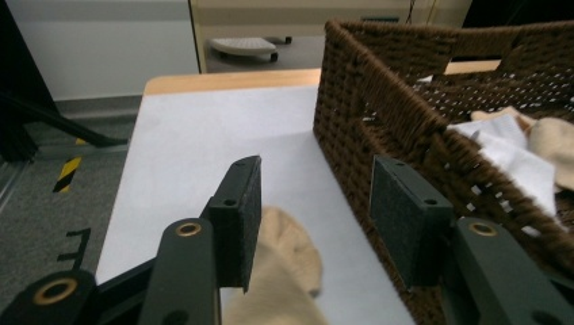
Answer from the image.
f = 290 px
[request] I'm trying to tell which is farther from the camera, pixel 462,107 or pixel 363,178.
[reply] pixel 462,107
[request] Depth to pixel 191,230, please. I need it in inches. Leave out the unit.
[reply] 2.6
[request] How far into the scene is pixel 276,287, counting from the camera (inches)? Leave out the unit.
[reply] 8.0
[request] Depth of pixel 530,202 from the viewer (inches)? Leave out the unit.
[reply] 4.4
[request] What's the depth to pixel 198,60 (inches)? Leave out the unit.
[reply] 53.4
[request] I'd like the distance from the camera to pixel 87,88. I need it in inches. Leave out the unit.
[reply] 51.8
